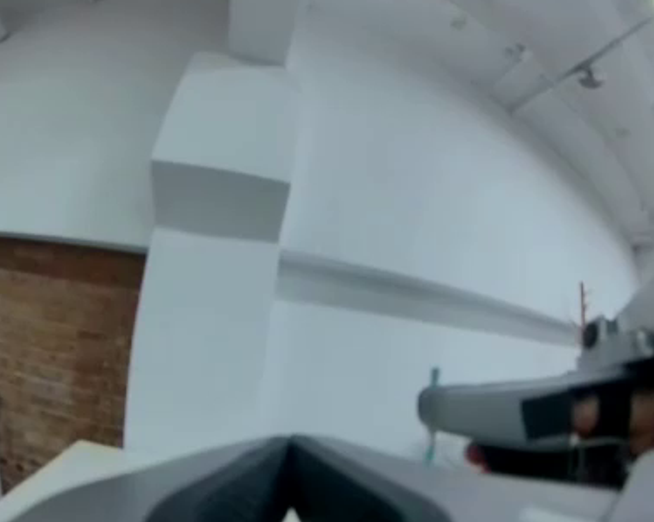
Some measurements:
camera-to-spot at pixel (x=125, y=308) distance ... 0.8 m
camera-to-spot at pixel (x=495, y=210) distance ... 1.4 m
camera-to-spot at pixel (x=196, y=137) distance ... 0.7 m
camera-to-spot at pixel (x=402, y=133) distance ... 1.3 m
camera-to-spot at pixel (x=336, y=308) distance ... 1.0 m
camera-to-spot at pixel (x=433, y=199) distance ... 1.2 m
